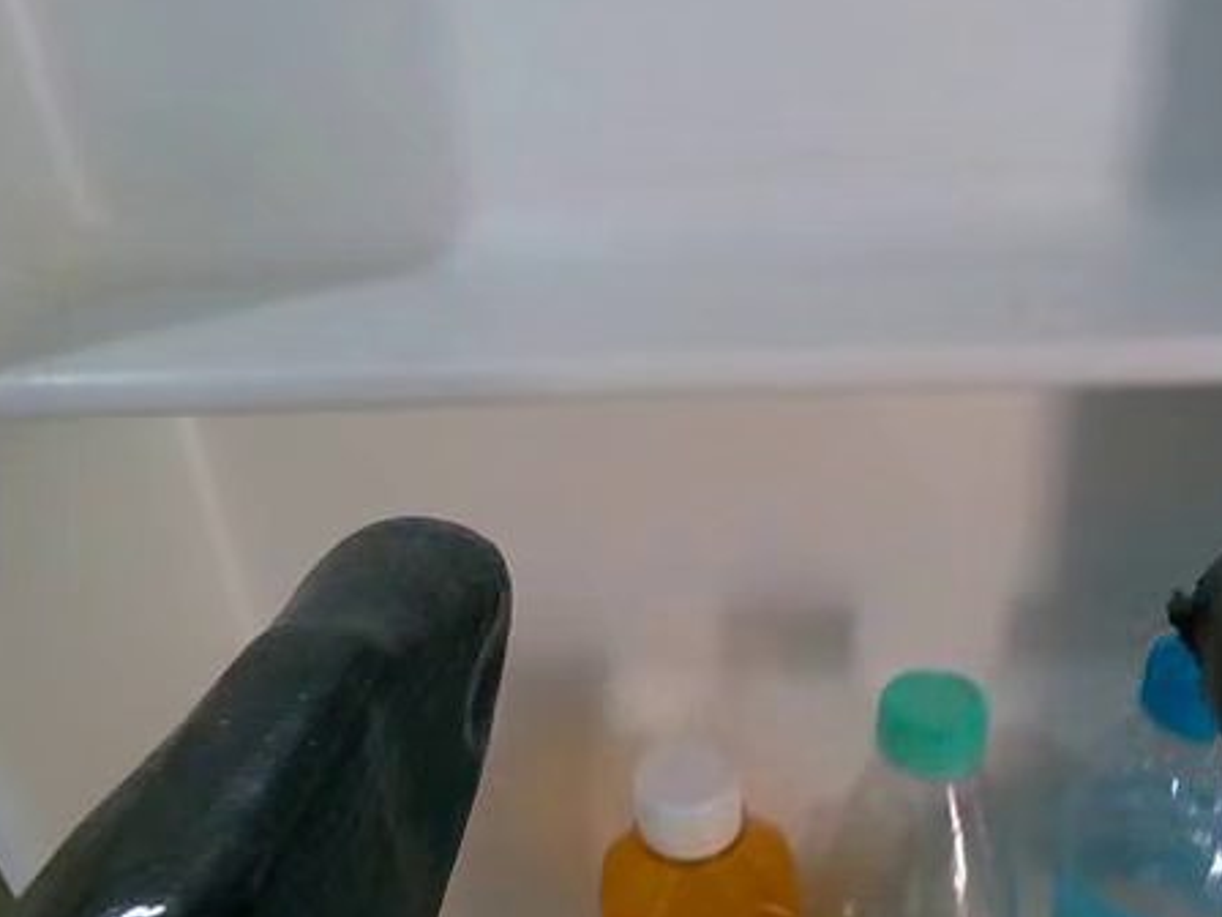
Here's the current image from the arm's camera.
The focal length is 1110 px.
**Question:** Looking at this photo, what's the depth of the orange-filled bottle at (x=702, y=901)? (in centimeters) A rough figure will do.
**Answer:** 32 centimeters.

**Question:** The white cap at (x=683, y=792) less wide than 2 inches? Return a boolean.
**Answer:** True

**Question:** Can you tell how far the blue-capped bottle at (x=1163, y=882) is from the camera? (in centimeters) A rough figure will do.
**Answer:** 31 centimeters.

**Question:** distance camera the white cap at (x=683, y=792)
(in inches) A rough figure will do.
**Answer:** 13 inches.

